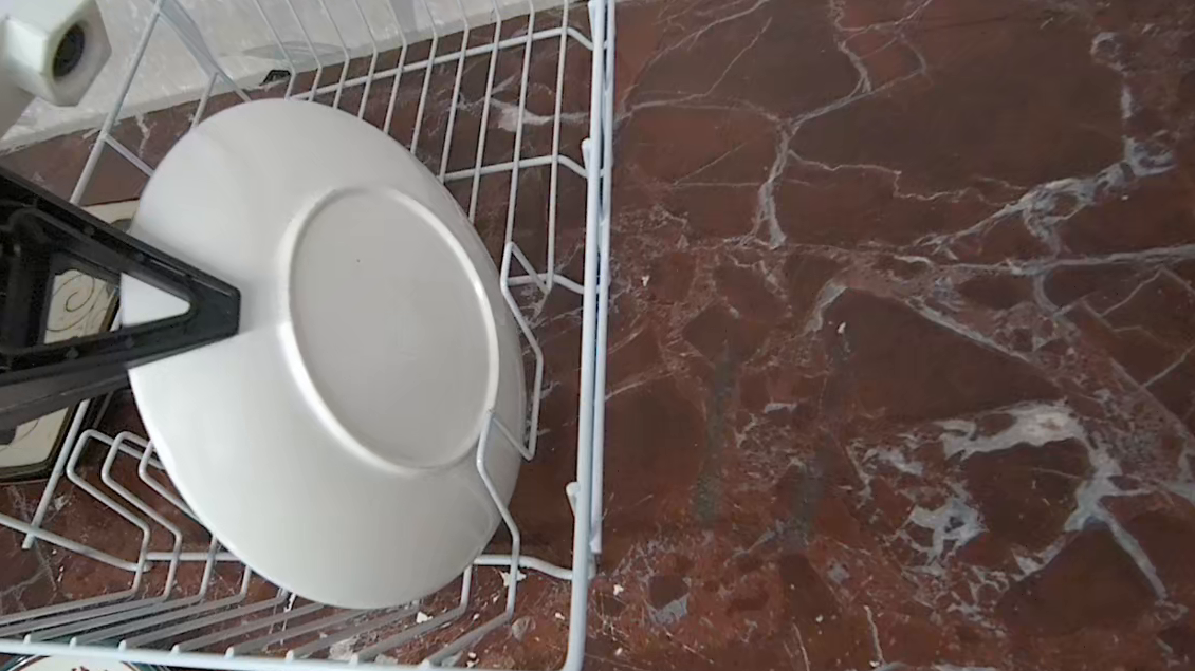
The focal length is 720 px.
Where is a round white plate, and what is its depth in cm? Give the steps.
Position in the image: (312, 424)
Edge pixels: (327, 107), (327, 602)
Apparent span = 602 - 107 = 495 px
Physical span ≈ 19.0 cm
Distance = focal length * physical span / apparent span = 720 * 19.0 / 495 = 27.6 cm
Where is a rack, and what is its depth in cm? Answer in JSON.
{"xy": [410, 5], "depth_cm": 60.1}
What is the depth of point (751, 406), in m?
0.348
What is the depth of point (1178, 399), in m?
0.287
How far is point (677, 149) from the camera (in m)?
0.436
